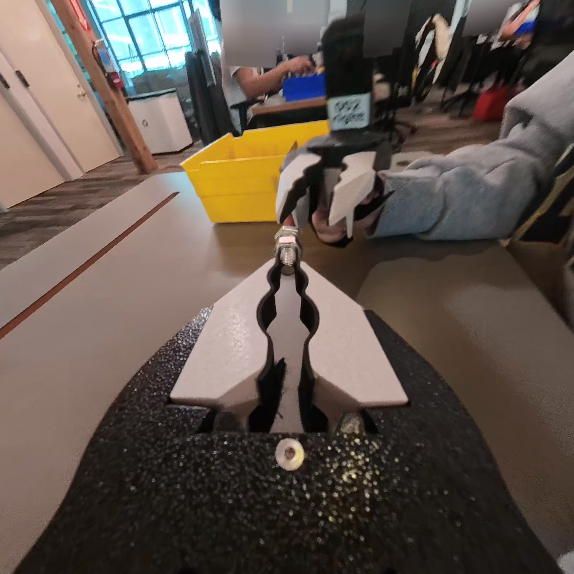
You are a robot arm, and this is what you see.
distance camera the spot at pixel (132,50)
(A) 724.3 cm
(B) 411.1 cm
(B) 411.1 cm

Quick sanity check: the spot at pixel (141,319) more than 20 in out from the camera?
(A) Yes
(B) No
(B) No

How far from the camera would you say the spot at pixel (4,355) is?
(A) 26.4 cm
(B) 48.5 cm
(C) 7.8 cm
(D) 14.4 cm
(A) 26.4 cm

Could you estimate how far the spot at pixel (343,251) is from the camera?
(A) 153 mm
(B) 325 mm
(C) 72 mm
(B) 325 mm

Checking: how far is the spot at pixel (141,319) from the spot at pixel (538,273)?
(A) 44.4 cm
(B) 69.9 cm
(A) 44.4 cm

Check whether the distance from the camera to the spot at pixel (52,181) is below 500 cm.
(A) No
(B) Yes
(B) Yes

